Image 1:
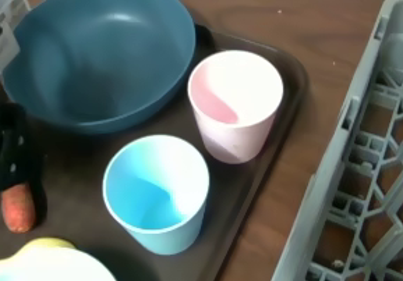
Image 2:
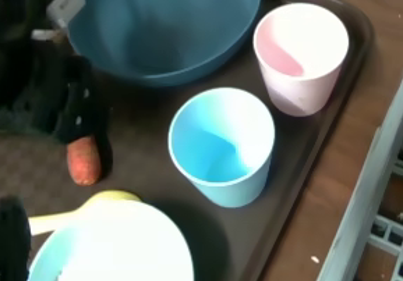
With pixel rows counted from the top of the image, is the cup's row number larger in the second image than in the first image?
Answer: no
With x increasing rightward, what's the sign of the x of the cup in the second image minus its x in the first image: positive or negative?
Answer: positive
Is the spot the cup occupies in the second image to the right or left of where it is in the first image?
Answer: right
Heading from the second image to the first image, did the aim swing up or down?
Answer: up
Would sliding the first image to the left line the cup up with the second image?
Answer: no
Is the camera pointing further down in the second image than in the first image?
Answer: yes
